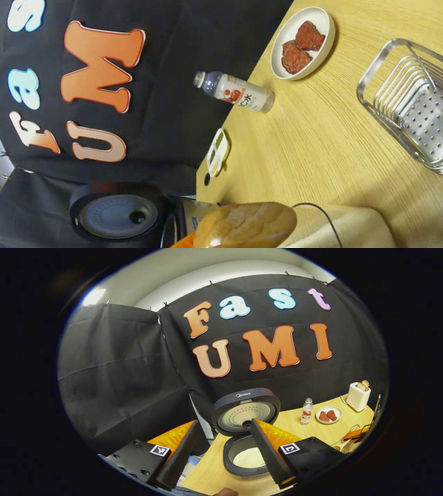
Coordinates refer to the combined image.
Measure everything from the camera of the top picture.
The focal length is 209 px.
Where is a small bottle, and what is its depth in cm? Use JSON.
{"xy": [236, 91], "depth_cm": 43.6}
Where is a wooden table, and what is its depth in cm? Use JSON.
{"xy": [336, 140], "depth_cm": 26.3}
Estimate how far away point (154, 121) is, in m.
0.81
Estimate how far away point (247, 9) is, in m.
0.51
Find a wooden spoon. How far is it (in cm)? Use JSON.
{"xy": [244, 237], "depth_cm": 7.6}
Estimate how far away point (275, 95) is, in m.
0.47
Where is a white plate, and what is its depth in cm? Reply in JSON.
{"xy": [292, 29], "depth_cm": 41.3}
